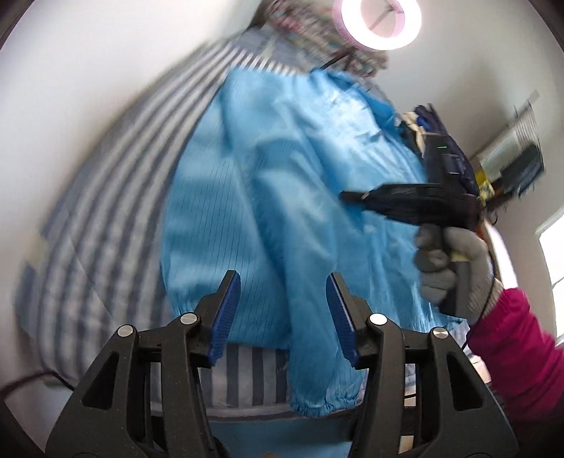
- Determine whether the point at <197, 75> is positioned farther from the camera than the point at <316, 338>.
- Yes.
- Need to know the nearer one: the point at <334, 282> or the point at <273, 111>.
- The point at <334, 282>.
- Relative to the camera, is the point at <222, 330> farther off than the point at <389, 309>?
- No.
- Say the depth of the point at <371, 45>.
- Around 502 millimetres.
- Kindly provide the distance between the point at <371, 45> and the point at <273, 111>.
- Around 544 millimetres.
